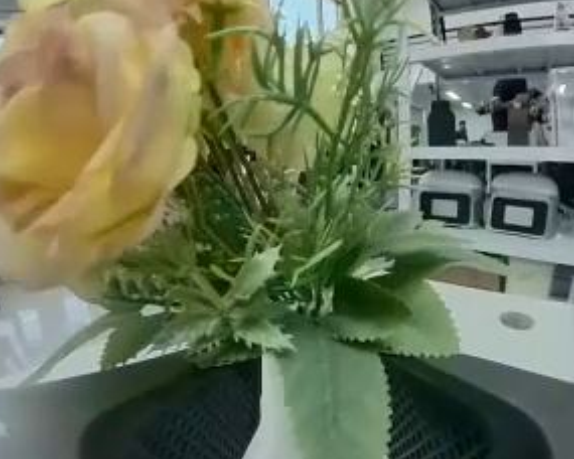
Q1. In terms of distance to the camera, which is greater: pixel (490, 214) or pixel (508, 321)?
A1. pixel (490, 214)

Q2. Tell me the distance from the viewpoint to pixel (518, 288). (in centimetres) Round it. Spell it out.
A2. one hundred seven centimetres

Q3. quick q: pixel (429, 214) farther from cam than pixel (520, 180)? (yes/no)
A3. yes

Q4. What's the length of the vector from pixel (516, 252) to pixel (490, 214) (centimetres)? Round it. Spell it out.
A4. twenty centimetres

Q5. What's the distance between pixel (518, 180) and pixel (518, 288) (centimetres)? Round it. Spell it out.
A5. forty-six centimetres

